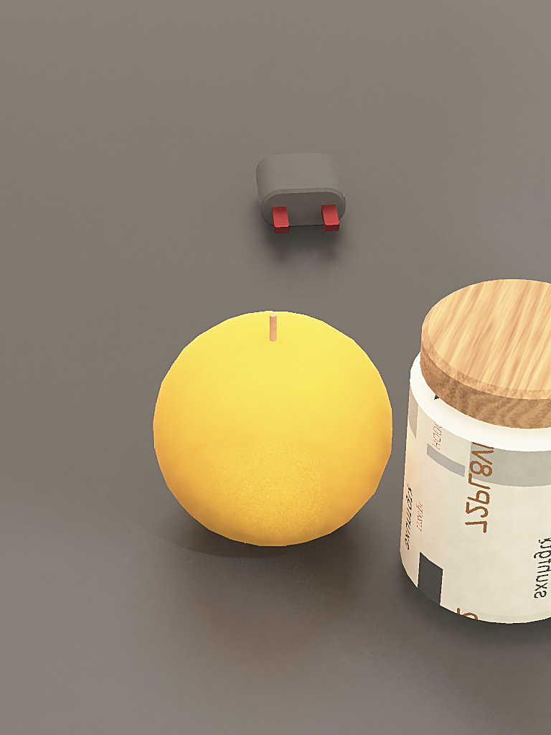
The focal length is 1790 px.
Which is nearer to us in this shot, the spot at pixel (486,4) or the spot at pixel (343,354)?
The spot at pixel (343,354) is nearer.
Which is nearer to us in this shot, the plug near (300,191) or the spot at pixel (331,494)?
The spot at pixel (331,494) is nearer.
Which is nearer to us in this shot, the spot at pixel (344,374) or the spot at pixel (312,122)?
The spot at pixel (344,374) is nearer.
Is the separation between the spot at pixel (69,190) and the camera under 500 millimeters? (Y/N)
N.
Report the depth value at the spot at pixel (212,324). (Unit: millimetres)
739 millimeters.
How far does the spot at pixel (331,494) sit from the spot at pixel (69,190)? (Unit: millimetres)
About 284 millimeters, straight-line.
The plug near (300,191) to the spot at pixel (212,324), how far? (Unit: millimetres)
About 85 millimeters apart.
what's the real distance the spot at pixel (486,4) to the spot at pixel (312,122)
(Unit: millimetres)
Roughly 163 millimeters in a straight line.
